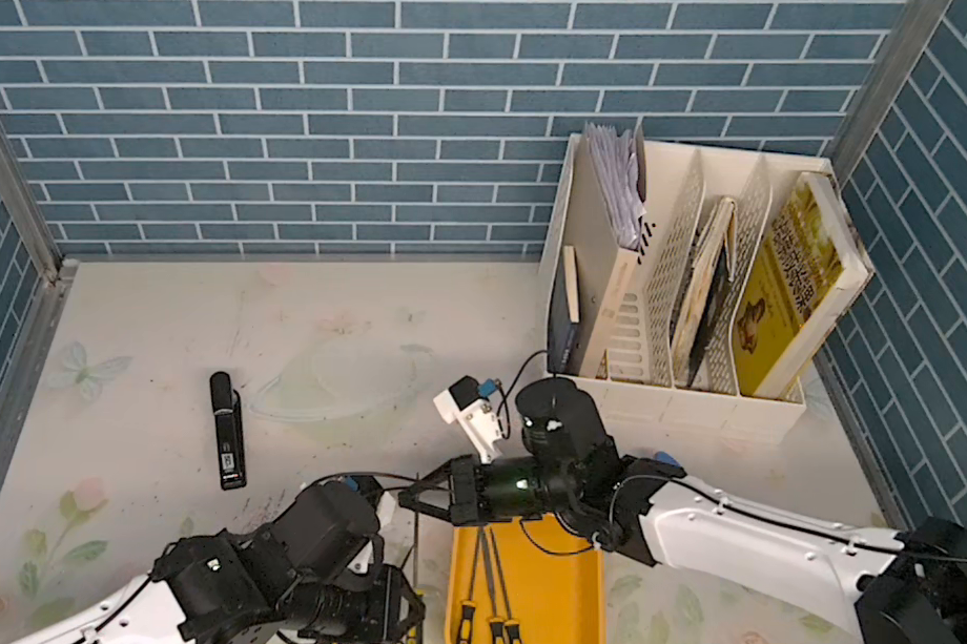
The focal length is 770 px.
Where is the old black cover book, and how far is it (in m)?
(697, 328), 1.039 m
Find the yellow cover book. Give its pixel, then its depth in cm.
(815, 272), 90.1 cm
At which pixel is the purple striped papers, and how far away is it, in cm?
(617, 153), 93.6 cm
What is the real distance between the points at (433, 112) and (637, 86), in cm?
27.5
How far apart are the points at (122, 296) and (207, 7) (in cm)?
46.4
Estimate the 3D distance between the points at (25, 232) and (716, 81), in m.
1.03
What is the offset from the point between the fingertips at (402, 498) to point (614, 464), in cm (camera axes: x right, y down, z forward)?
18.9, -5.5, -11.3
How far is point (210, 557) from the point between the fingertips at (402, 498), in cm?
28.4
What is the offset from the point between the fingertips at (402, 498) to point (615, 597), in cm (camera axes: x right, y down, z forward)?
24.8, 13.4, 8.8
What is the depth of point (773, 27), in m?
0.98
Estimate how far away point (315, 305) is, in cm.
118.6
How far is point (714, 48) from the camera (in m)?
1.00
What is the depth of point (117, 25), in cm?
96.9
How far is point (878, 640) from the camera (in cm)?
45.2
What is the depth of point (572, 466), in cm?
67.1
